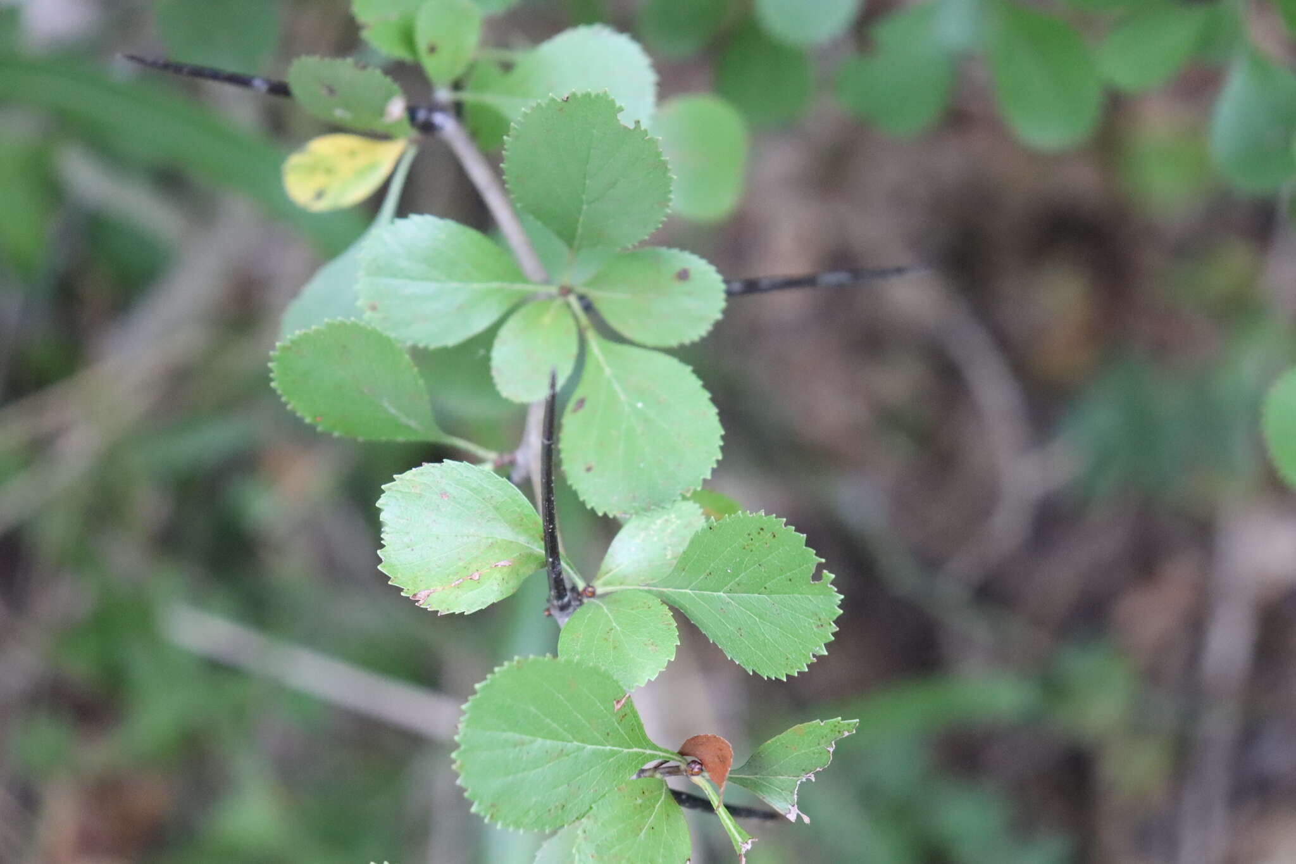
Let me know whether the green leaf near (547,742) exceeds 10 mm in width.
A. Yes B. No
A
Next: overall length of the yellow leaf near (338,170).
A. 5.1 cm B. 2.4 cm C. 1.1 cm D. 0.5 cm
B
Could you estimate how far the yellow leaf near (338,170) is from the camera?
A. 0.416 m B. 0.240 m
B
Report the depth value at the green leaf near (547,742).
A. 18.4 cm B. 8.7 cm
A
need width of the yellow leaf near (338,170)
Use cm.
1.3 cm
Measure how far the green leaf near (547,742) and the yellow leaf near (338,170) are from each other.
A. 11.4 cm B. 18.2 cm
A
